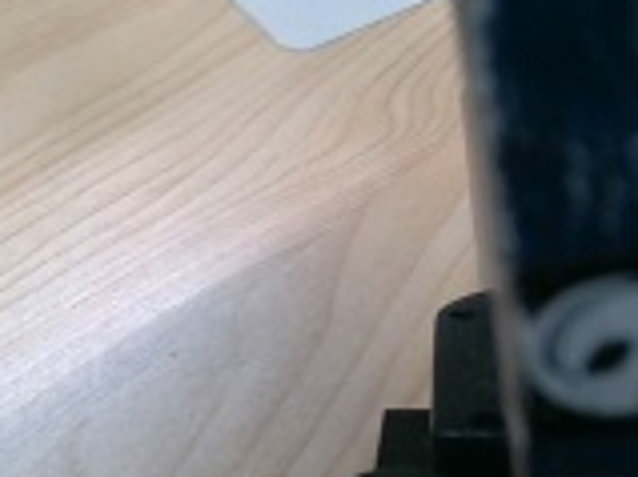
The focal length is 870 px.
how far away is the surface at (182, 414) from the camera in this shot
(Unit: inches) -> 8.6 inches
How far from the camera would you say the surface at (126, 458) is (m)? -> 0.210 metres
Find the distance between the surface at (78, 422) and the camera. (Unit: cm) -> 21.3 centimetres
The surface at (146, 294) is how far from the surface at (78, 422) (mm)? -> 40 millimetres
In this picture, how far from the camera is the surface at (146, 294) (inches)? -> 9.4 inches
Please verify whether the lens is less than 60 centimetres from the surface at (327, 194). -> yes
